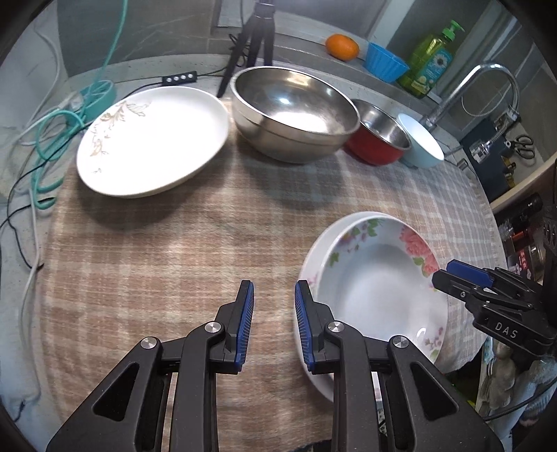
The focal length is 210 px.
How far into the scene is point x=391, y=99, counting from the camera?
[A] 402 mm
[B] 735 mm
A
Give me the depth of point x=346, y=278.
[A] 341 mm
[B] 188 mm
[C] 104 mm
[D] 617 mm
B
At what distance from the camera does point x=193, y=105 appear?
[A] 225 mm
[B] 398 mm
A
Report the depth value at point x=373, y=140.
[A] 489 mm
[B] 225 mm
B
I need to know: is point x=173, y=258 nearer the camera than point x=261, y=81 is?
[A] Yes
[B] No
A
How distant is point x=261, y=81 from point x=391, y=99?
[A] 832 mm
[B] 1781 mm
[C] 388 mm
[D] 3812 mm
C
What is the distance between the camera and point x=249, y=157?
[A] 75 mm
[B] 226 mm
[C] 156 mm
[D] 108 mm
B
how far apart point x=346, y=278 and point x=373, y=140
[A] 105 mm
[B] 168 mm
B
